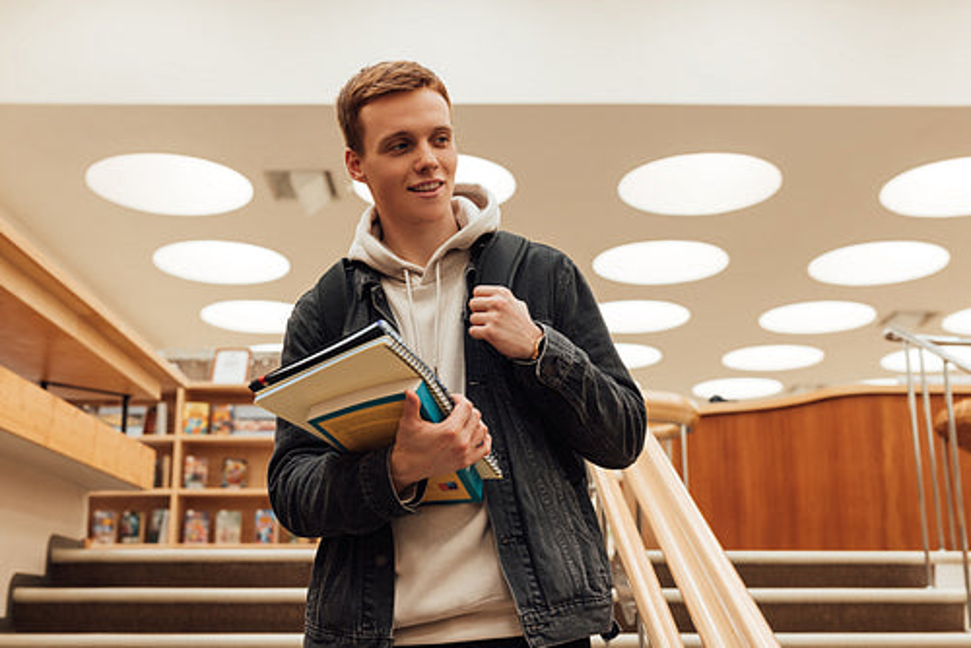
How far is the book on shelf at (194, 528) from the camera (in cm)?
721.9
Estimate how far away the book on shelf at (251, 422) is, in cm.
740.2
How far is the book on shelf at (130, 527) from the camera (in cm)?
699.2
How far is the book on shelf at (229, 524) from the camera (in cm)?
727.7
